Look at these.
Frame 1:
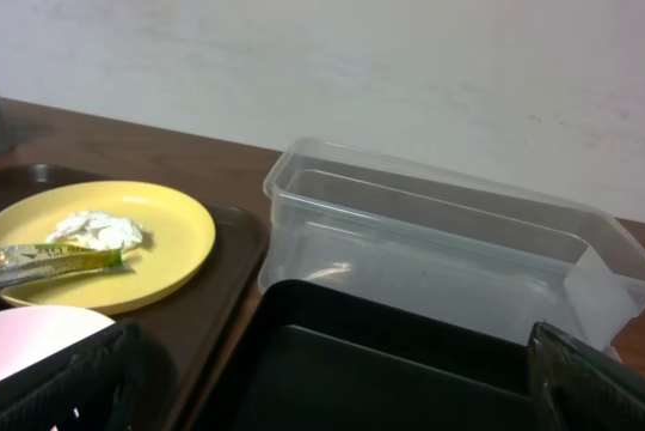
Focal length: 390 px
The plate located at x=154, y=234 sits 32.9cm from the gripper's fingertips.
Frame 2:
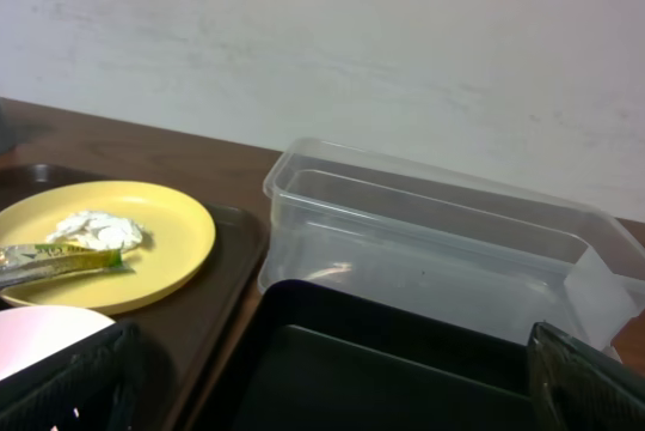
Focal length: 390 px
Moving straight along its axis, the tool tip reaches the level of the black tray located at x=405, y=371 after 14.8cm.
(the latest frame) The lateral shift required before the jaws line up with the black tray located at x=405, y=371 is 5.7cm to the right.
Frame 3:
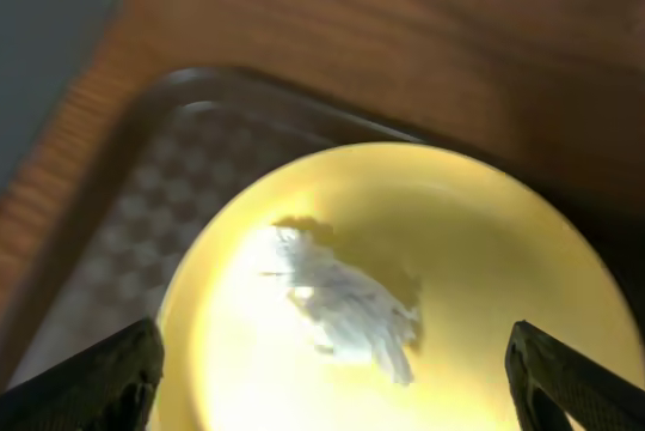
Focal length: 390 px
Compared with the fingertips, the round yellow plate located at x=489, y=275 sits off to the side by 6.6cm to the right.
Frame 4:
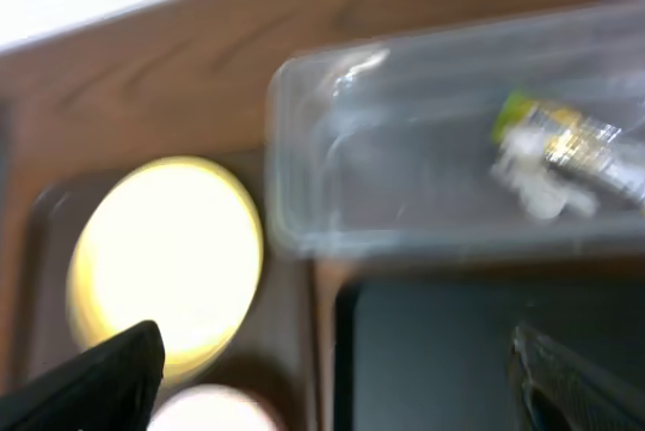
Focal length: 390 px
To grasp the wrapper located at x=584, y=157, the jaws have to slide right.
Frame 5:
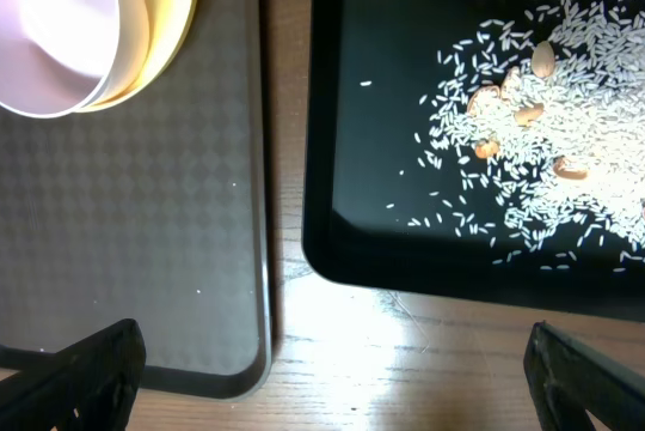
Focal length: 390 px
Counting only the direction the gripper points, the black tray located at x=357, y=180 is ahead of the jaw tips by 17.0cm.
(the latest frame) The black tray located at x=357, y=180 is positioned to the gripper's right.
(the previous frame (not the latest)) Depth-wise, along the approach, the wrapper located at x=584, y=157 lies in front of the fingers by 19.3cm.
